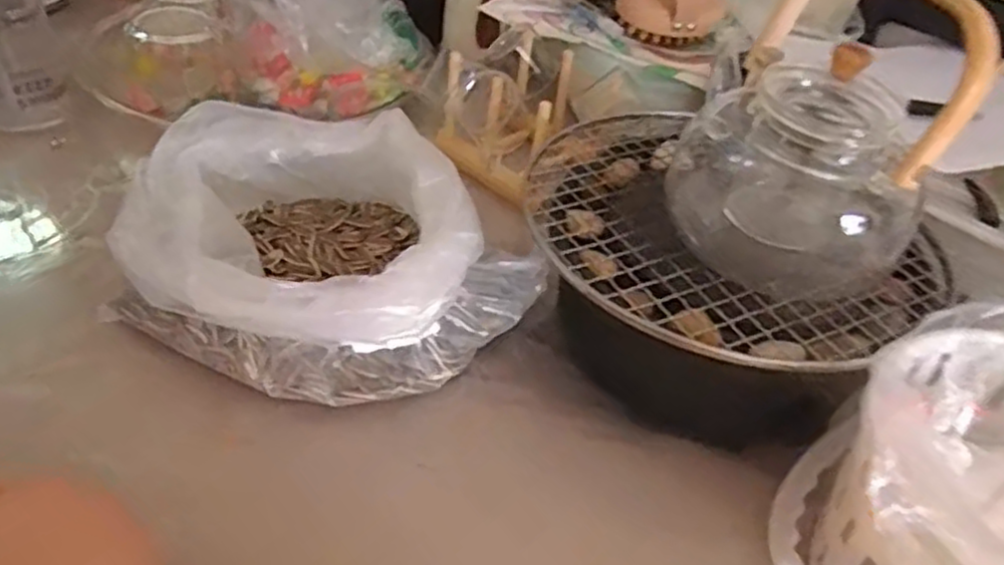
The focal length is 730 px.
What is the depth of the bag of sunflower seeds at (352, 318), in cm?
46.9
